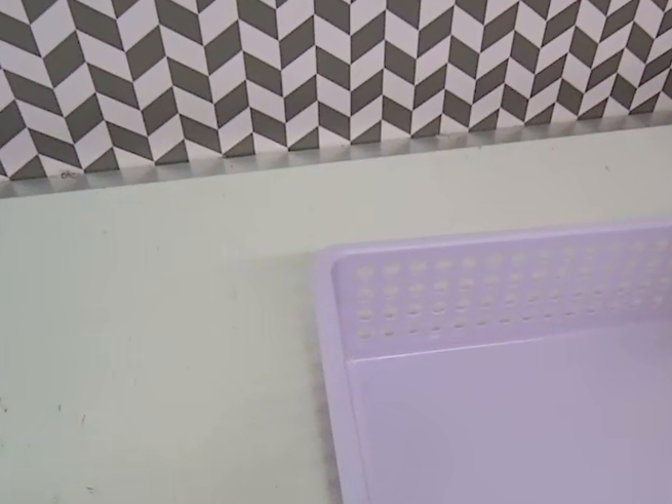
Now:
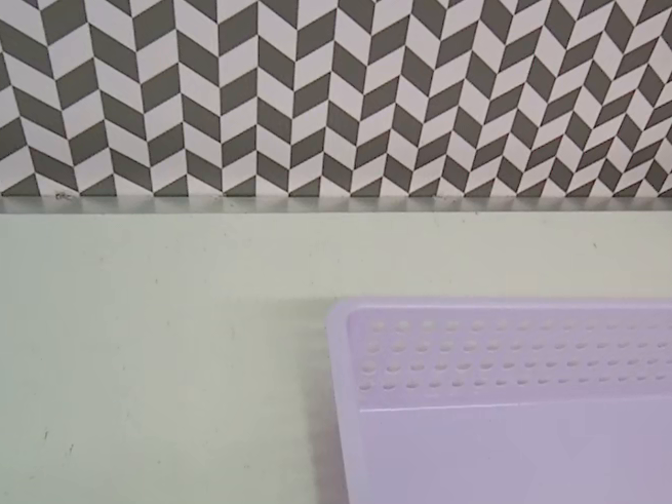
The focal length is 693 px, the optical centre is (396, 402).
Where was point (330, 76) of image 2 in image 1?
[314, 20]
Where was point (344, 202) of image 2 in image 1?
[345, 151]
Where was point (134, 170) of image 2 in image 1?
[133, 141]
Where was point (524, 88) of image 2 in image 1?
[520, 7]
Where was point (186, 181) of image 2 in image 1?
[184, 146]
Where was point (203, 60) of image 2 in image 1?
[183, 19]
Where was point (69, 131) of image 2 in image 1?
[64, 109]
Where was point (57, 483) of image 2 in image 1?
[72, 453]
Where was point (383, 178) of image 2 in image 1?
[382, 121]
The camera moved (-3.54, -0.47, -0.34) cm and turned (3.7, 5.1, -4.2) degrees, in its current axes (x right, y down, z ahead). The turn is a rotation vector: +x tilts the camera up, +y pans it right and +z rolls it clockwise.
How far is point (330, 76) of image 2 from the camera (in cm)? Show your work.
Same point in image 1: (314, 20)
Lens distortion: small, but non-square pixels can throw off triangulation
Estimated depth ~ 48.1 cm
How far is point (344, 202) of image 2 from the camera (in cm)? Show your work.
Same point in image 1: (345, 151)
Lens distortion: small, but non-square pixels can throw off triangulation
Estimated depth ~ 56.4 cm
